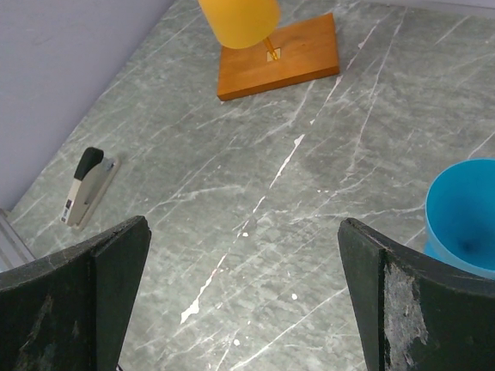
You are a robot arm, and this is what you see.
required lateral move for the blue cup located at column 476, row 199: right
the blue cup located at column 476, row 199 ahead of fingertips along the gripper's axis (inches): 3.7
